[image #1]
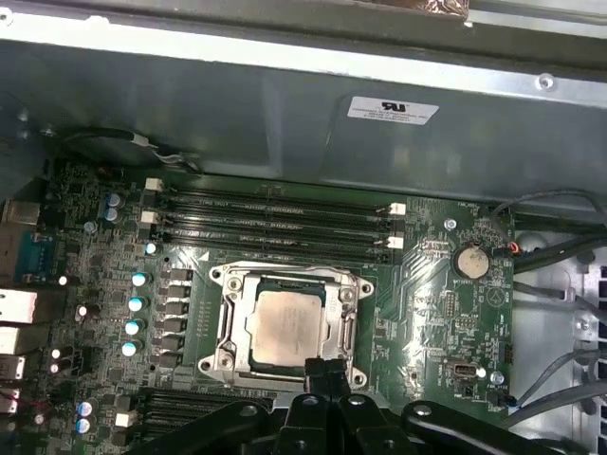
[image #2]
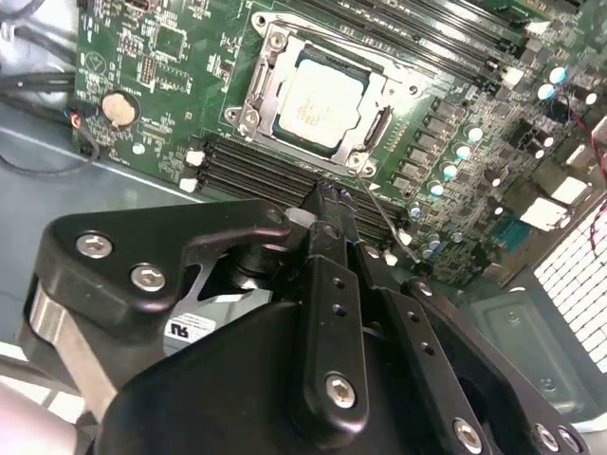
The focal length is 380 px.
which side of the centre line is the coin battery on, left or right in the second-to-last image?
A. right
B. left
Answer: A
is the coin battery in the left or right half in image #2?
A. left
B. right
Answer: A
